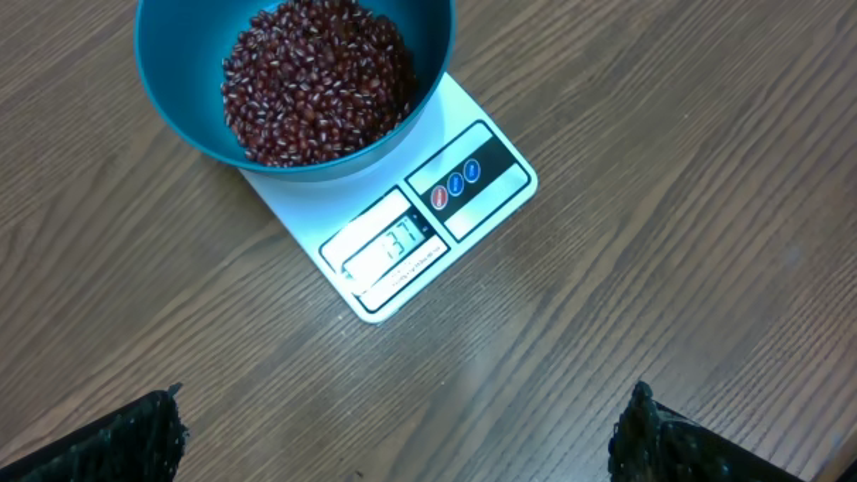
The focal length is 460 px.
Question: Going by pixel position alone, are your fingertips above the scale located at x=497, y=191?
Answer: No.

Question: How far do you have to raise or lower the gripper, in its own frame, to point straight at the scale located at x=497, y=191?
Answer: Down by 2.4 cm.

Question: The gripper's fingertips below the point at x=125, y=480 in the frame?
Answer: No.

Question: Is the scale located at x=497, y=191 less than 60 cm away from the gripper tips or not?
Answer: Yes.

